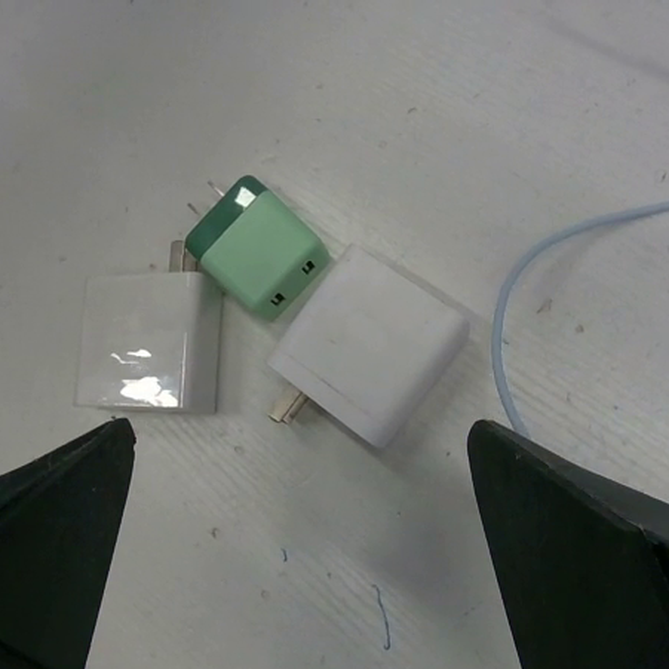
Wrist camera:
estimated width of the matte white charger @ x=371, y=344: 5 centimetres.
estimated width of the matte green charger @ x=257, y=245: 5 centimetres.
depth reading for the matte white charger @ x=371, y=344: 21 centimetres.
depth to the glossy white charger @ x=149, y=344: 23 centimetres.
